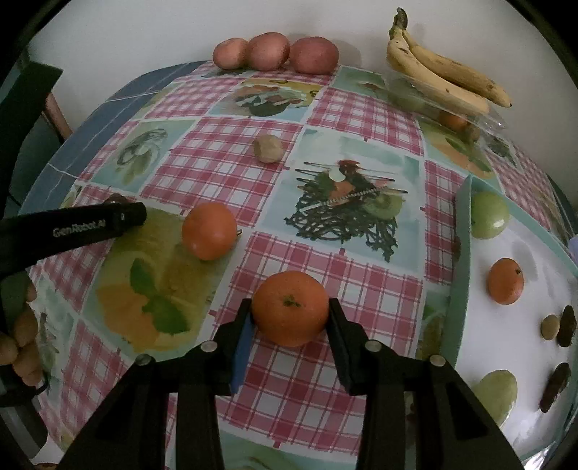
**Question:** distance from camera to the spot at pixel <468, 160>, in inches?
**Answer:** 7.2

**Question:** Out of the spot at pixel <135, 109> and the spot at pixel <250, 197>, which one is the farther away?
**Answer:** spot at pixel <135, 109>

**Question:** Report the depth value at the spot at pixel <137, 187>. [inches]
**Answer:** 7.0

**Question:** Which one's nearer, the spot at pixel <237, 367> or the spot at pixel <182, 91>?
**Answer:** spot at pixel <237, 367>

**Question:** Length of the straight line joining the spot at pixel <220, 148> and the spot at pixel <468, 160>, in inches?
**Answer:** 11.0

**Question:** Camera-to-spot at pixel <220, 148> range, in inches?
**Answer:** 7.5

